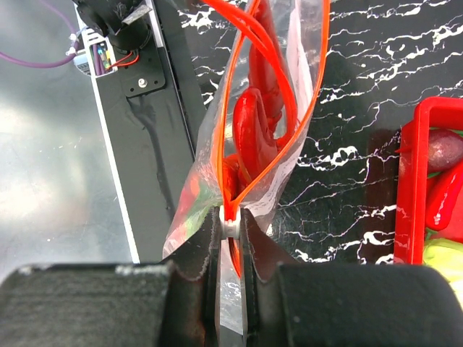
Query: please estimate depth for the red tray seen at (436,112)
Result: The camera is 0.365 m from the red tray seen at (436,112).
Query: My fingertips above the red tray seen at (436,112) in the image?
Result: No.
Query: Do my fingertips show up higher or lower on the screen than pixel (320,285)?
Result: In the photo, the fingertips appear higher than pixel (320,285).
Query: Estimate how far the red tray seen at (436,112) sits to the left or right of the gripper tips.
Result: 0.266 m to the right.
